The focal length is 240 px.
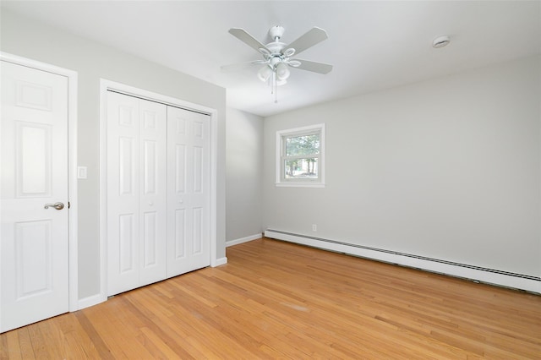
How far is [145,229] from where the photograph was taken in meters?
2.80

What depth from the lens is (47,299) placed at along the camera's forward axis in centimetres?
214

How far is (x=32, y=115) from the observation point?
2.08 meters

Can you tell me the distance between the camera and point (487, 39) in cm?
236

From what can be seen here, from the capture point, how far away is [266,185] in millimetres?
5258

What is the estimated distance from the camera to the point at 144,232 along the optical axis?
2.79 meters

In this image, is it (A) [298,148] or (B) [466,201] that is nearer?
(B) [466,201]

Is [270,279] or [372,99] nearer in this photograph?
[270,279]

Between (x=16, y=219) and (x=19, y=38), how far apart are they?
1.50 metres

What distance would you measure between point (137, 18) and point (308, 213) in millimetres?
3735

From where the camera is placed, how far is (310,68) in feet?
7.53

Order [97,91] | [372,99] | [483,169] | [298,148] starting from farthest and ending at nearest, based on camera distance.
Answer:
[298,148] → [372,99] → [483,169] → [97,91]

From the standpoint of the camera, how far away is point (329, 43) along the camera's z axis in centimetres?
243

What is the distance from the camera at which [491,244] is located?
290 cm

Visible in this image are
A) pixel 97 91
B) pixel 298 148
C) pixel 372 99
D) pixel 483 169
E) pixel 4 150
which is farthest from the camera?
pixel 298 148

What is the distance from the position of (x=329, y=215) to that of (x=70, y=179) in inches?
142

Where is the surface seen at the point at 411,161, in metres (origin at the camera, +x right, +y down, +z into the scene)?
(2.01, -0.26, 3.46)

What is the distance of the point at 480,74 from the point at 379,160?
155 cm

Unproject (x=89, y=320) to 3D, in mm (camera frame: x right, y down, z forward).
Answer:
(-1583, 1229, 2115)

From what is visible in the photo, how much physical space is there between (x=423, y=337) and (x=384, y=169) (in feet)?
7.70

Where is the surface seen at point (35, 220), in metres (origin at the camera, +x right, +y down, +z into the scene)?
(-2.03, 0.35, 2.09)

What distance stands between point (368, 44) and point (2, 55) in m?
3.19

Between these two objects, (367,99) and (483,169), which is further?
(367,99)
